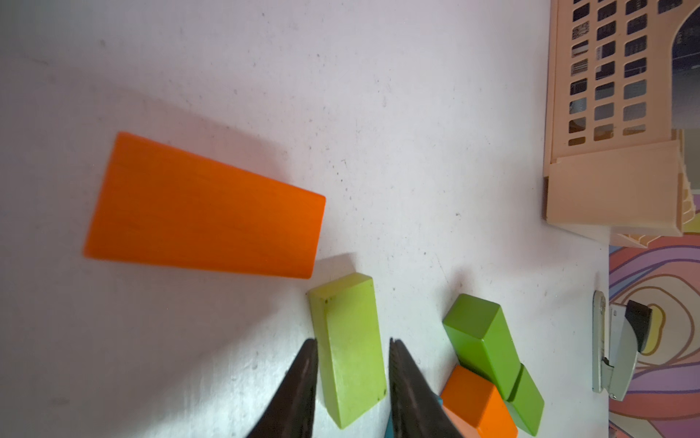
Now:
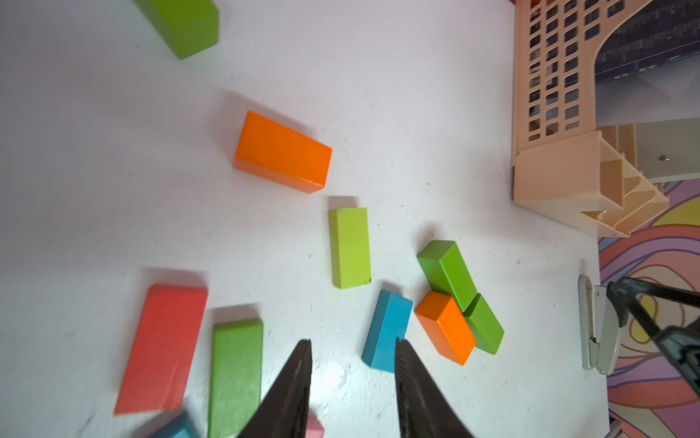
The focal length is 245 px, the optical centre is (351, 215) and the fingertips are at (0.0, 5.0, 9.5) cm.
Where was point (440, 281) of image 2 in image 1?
[476, 360]
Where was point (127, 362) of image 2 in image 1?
out of view
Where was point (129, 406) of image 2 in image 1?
out of view
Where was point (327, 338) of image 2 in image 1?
out of view
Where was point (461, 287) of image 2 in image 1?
[504, 366]
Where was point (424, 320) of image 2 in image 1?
[457, 420]
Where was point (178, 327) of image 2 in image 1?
out of view
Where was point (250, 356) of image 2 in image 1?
out of view
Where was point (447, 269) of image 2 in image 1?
[490, 347]
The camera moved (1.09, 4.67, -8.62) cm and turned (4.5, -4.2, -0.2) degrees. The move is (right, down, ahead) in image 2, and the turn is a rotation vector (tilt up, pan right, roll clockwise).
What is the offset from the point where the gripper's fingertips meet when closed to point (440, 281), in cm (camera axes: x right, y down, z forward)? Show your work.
Same point in image 1: (476, 360)
Lens distortion: small
With the camera's turn undone = (476, 360) rotated by (-4.5, 4.2, 0.2) degrees = (507, 395)
Parallax in y = 395 - 281 = 114 px
Pixels from centre = 395 - 215 = 180 px
Depth = (focal length · move down - pixels from centre · move ahead) / parallax = (245 · 4.67 - 180 · (-8.62)) / 114 = (1144.15 - (-1551.6)) / 114 = 2695.75 / 114 = 23.6 cm
Right of the camera ≈ 8.6 cm
Down from the camera ≈ 6.0 cm
From the fingertips = (right, down, depth) - fingertips = (8.6, 6.0, 23.6) - (0.0, 5.0, 9.5) = (8.6, 1.0, 14.1) cm
Between the fingers? no
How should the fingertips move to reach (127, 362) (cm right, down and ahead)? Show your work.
Same point in image 1: out of view, so can't triangulate
Depth by eye ≈ 12.9 cm
Right of the camera ≈ -11.8 cm
Down from the camera ≈ 7.3 cm
From the fingertips = (right, down, depth) - fingertips = (-11.8, 7.3, 12.9) - (0.0, 5.0, 9.5) = (-11.8, 2.3, 3.4) cm
Between the fingers? no
